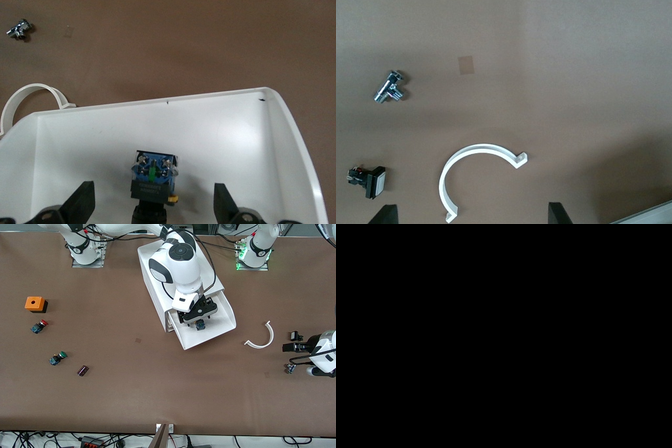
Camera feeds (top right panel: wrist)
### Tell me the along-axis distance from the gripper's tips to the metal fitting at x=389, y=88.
25.9 centimeters

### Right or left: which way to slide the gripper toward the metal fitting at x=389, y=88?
left

